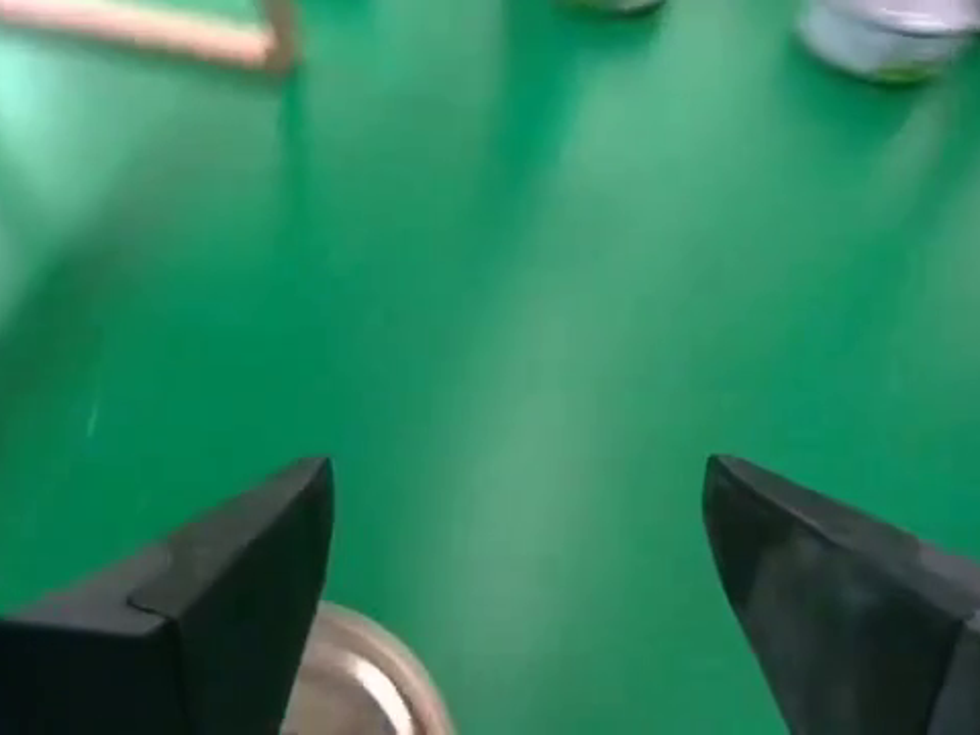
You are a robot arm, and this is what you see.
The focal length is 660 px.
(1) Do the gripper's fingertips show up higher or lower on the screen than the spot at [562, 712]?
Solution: higher
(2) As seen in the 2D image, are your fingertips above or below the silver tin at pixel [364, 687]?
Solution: above
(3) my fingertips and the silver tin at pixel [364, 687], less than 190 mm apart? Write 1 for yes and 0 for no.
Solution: 1
